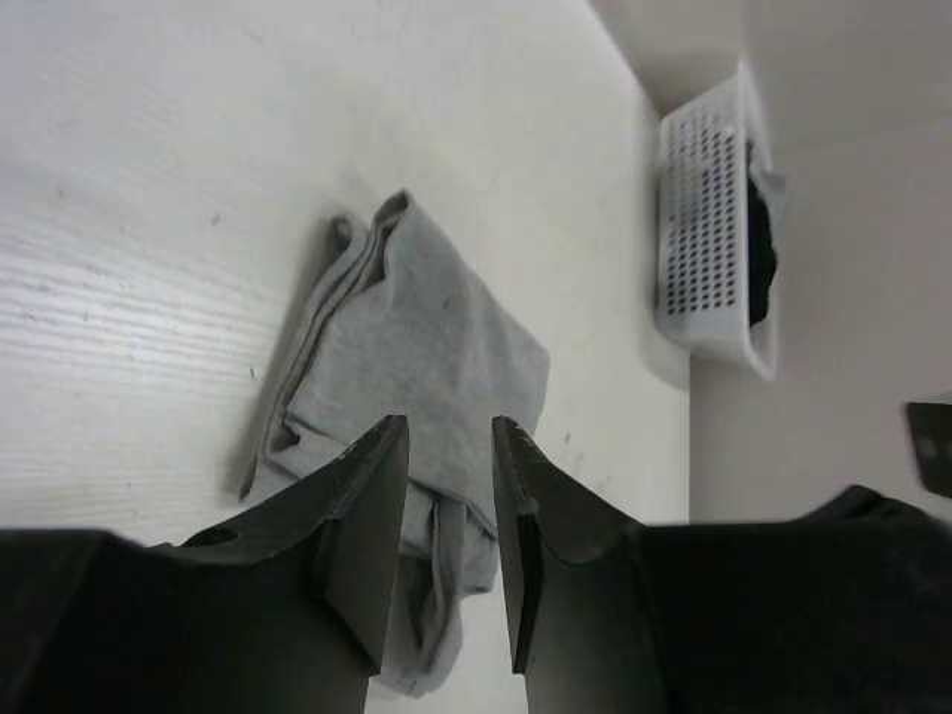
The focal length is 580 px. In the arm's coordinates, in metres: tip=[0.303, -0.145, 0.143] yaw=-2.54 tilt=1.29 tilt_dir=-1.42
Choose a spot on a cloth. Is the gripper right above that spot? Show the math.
Cloth: at (405, 333)
Where the gripper would land: (182, 440)
Gap right in the picture ≈ 0.105 m
Gap up in the picture ≈ 0.058 m
Picture right, in the arm's axes = (cos(yaw), sin(yaw)) = (cos(-2.54), sin(-2.54)) = (-0.824, -0.566)
Picture up, in the arm's axes = (-sin(yaw), cos(yaw)) = (0.566, -0.824)
Move = gap right × picture right + gap up × picture up = 0.105 × (-0.824, -0.566) + 0.058 × (0.566, -0.824) = (-0.054, -0.107) m
Target = tip + move = (0.303, -0.145) + (-0.054, -0.107) = (0.249, -0.252) m
Length of the move = √((-0.054)² + (-0.107)²) = 0.120 m
Lined up (within 0.02 m)? 0.120 ≥ 0.02, so no
